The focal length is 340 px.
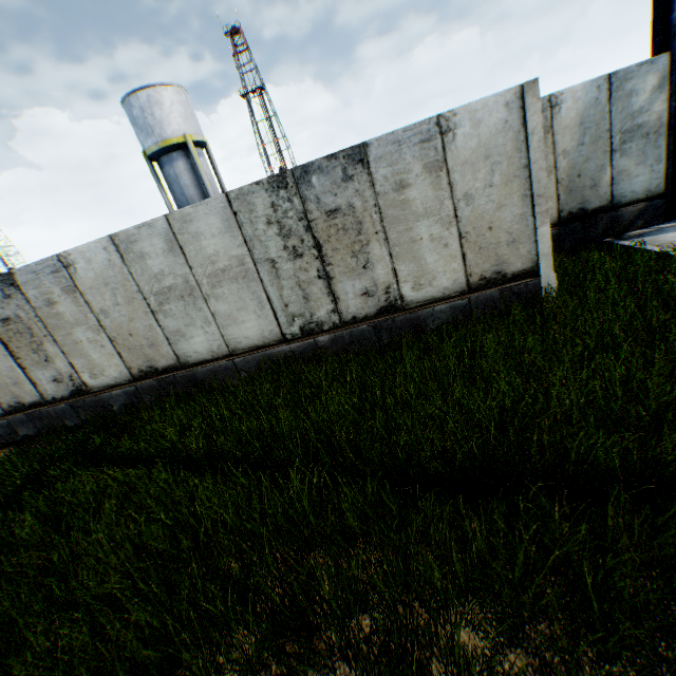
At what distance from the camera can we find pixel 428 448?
12.1ft

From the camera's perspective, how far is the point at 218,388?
7.18m

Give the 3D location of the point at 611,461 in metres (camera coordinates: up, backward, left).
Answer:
(-1.06, -2.91, -2.35)

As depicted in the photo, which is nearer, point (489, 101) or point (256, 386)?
point (489, 101)

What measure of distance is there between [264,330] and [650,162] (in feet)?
32.2

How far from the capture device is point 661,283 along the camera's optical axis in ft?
17.6

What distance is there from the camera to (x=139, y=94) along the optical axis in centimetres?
2041

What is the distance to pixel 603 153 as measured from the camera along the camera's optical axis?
8.02 meters

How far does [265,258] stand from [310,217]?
3.68 ft

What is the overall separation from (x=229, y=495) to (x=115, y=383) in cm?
521

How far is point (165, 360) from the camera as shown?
24.0 feet

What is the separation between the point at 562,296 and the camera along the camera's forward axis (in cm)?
576

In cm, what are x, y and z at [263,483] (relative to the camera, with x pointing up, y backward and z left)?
(-175, -406, 90)

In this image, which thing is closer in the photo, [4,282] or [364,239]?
[364,239]

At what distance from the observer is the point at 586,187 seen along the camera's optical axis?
832 centimetres

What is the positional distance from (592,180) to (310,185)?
23.8 ft

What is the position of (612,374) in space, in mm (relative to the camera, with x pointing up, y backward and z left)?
(-390, -3619, -2935)

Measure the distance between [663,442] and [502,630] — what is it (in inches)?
83.1

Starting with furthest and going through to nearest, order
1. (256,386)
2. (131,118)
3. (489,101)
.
(131,118), (256,386), (489,101)

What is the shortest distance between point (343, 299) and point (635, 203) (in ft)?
26.0

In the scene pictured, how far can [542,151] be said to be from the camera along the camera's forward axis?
5266 millimetres

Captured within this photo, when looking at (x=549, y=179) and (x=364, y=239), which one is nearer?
(x=364, y=239)

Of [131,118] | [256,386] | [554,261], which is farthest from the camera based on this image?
[131,118]
